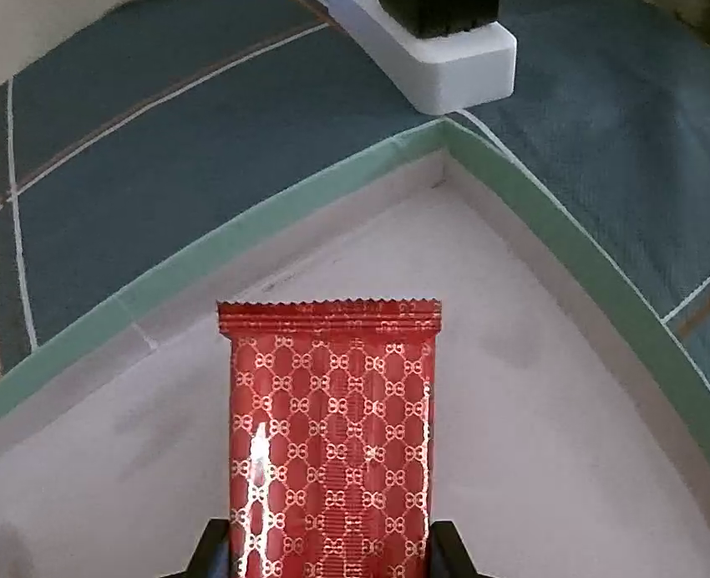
From the surface at (445,430) to the surface at (358,419) it is 3.8 cm.
The surface at (205,509) sits 13.6 cm from the camera.
Looking through the camera, the surface at (79,148) is about 23.4 cm away.
The camera sees the surface at (585,109) at a depth of 20.5 cm.
The surface at (691,118) lies at roughly 20.1 cm from the camera.
